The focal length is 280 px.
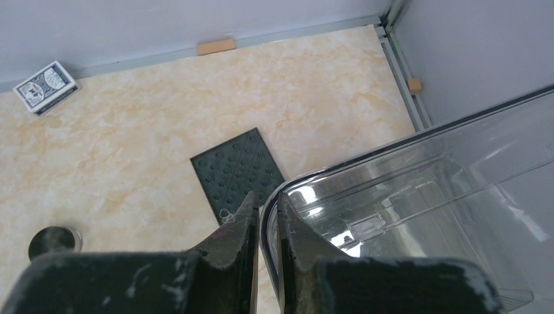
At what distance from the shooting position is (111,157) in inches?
19.30

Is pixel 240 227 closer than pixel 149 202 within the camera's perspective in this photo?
Yes

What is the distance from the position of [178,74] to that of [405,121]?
43.7cm

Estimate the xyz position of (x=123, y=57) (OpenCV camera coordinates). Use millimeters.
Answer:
(-302, -200, 552)

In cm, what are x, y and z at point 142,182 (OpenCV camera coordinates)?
(-22.9, 4.0, 48.0)

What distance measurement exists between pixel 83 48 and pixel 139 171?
25.7cm

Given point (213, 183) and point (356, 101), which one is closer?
point (213, 183)

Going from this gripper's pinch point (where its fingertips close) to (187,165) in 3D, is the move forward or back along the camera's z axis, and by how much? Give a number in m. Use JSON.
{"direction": "forward", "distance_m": 0.340}

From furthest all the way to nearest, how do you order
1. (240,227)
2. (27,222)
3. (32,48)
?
(32,48), (27,222), (240,227)

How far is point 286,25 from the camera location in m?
0.57

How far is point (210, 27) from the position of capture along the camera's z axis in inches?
21.19

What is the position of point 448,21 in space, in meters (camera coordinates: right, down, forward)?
(0.284, -0.228, 0.463)

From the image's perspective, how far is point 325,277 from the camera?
0.105ft

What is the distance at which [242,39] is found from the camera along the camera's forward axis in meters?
0.57

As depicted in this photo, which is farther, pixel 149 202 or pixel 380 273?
pixel 149 202

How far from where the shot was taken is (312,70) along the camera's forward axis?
548mm

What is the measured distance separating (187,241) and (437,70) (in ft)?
1.75

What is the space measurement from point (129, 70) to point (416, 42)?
565 mm

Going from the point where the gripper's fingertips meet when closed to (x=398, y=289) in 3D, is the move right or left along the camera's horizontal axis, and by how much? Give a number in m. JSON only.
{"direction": "right", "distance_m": 0.018}

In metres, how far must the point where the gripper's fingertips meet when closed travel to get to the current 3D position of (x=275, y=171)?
0.33

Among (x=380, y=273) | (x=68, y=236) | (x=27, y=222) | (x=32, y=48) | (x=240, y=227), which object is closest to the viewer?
(x=380, y=273)

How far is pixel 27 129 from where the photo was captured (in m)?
0.50

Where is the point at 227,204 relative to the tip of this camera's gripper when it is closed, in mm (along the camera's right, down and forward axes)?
(-79, 54, 317)

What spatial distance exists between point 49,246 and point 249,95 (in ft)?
1.31

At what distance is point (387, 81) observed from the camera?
543 mm

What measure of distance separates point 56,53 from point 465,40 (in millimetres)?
704

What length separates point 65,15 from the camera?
1.460ft
